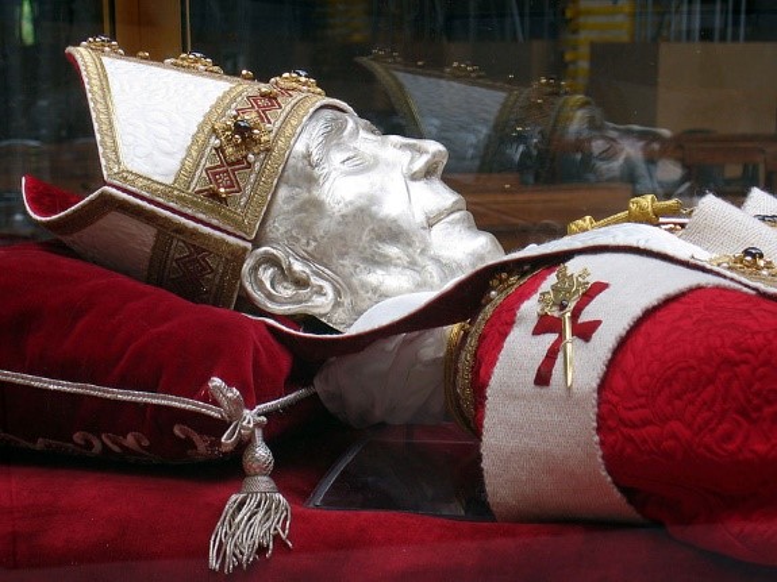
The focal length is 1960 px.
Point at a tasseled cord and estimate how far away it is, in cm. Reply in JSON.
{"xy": [256, 490], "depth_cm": 117.0}
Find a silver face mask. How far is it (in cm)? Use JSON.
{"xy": [360, 223], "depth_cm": 135.0}
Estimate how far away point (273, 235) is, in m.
1.350
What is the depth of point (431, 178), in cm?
141.4
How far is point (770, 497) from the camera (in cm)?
103.9
